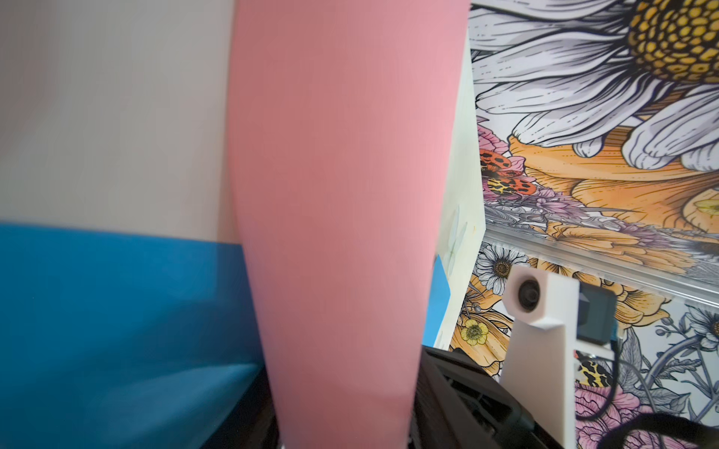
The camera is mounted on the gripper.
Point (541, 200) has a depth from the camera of 42.7 centimetres.
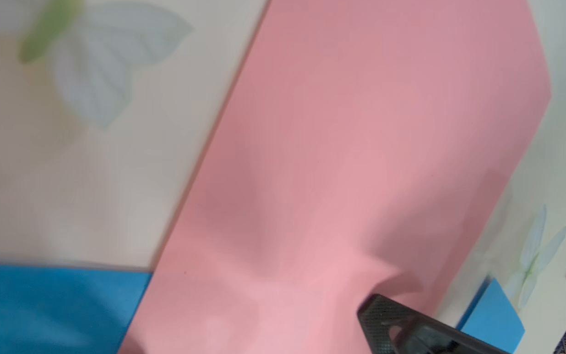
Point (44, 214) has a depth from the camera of 6.0 centimetres.
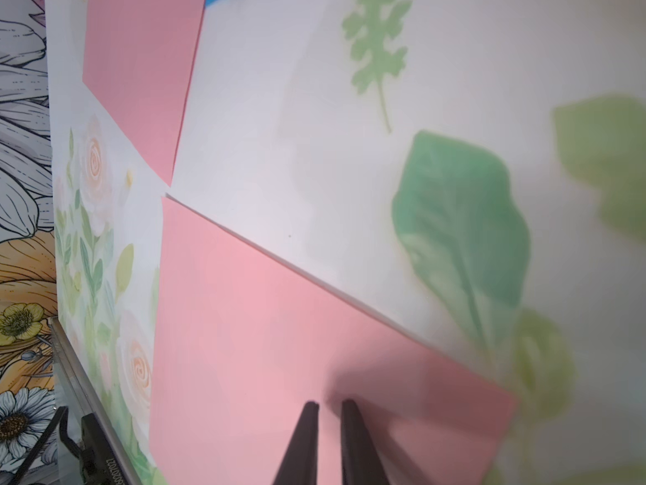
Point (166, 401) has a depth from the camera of 19.3 centimetres.
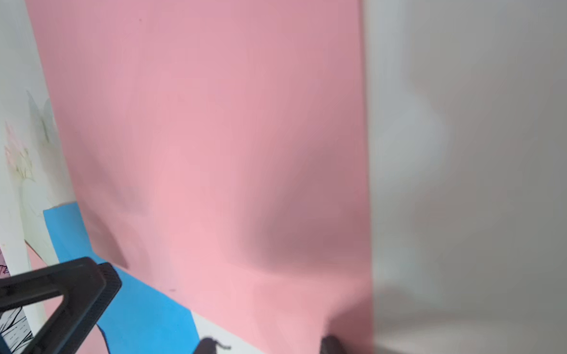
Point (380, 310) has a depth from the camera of 8.4 centimetres.
